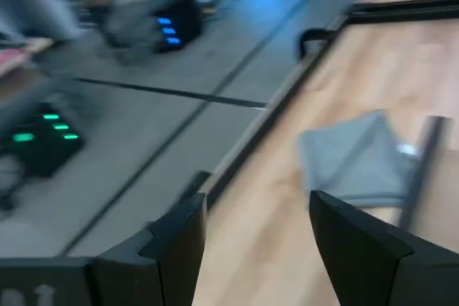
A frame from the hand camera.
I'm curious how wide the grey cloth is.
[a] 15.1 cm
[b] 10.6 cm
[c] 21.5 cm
[a]
